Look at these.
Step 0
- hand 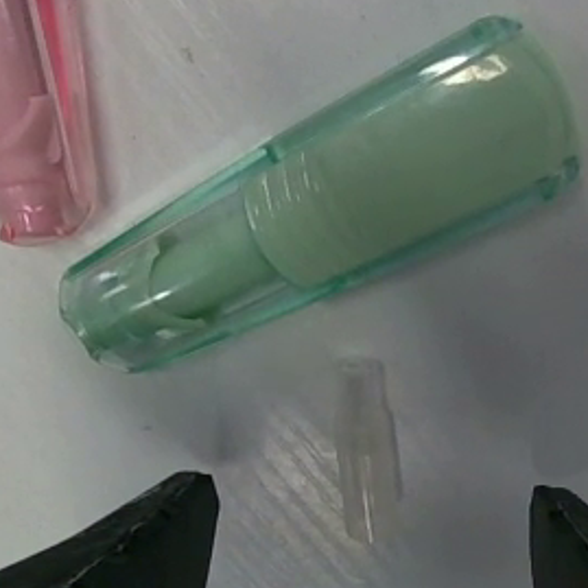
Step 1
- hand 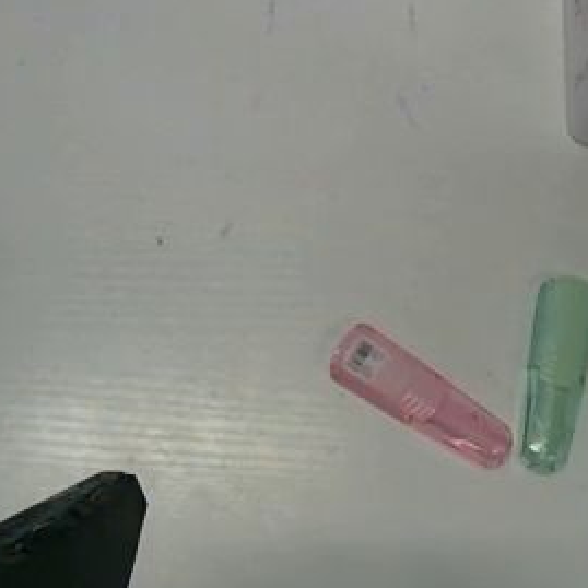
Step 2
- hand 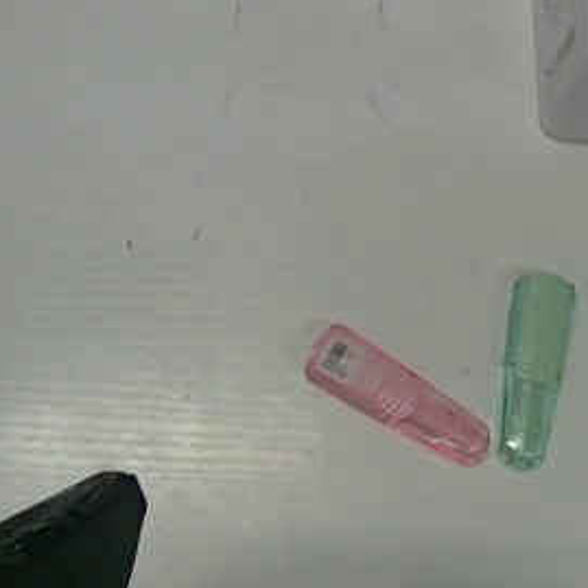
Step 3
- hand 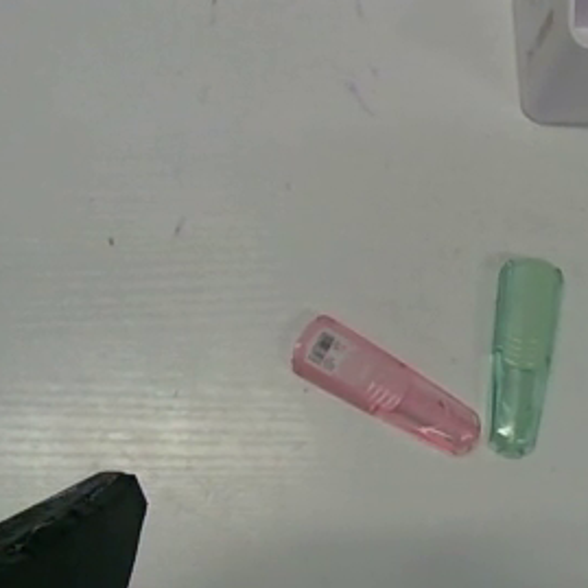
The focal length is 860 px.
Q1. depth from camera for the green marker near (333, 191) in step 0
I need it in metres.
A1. 0.125

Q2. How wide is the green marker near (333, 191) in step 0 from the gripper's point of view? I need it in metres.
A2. 0.025

